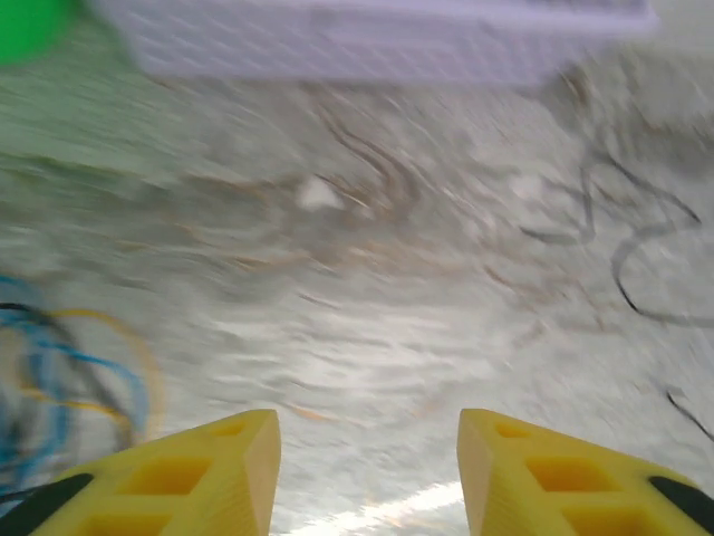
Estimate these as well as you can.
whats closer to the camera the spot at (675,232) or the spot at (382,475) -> The spot at (382,475)
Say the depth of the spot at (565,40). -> 0.209 meters
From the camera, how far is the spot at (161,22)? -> 0.168 meters
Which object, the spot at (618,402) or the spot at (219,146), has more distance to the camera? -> The spot at (618,402)
